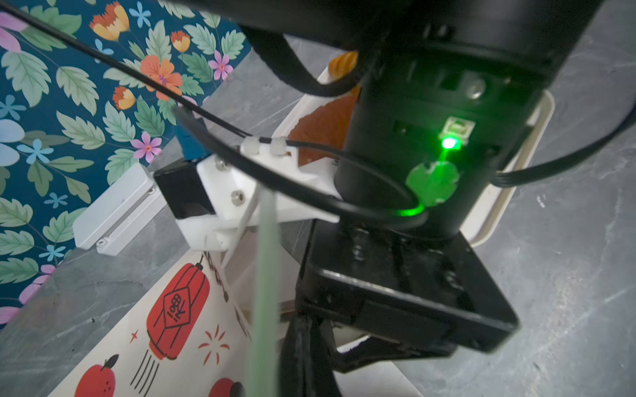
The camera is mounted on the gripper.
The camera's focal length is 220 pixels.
Of the point at <507, 347> and the point at <103, 176>, the camera is closer to the point at <507, 347>.
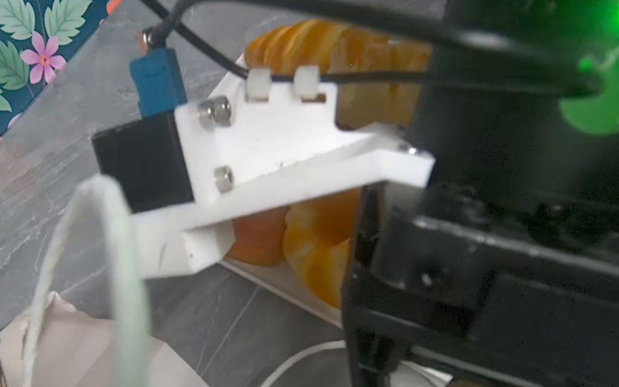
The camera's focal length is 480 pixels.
Of the point at <520, 103> and the point at <20, 156>, the camera is closer to the point at <520, 103>.
